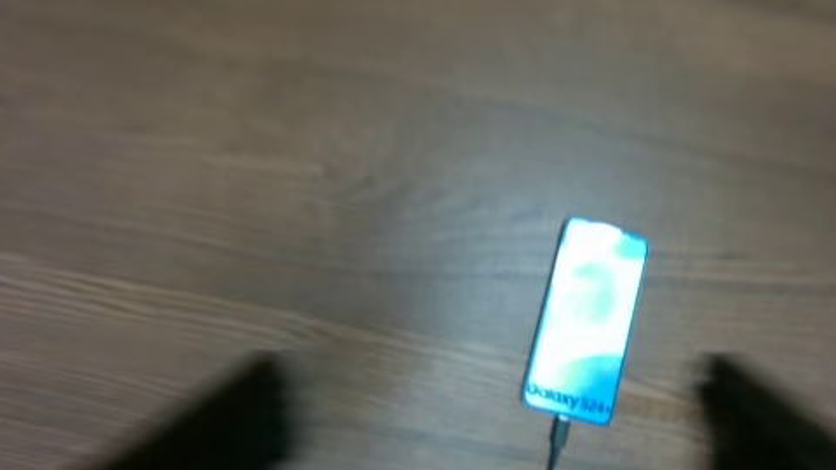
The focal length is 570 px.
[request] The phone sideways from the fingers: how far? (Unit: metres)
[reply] 0.082 metres to the right
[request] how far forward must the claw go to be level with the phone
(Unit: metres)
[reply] 0.295 metres
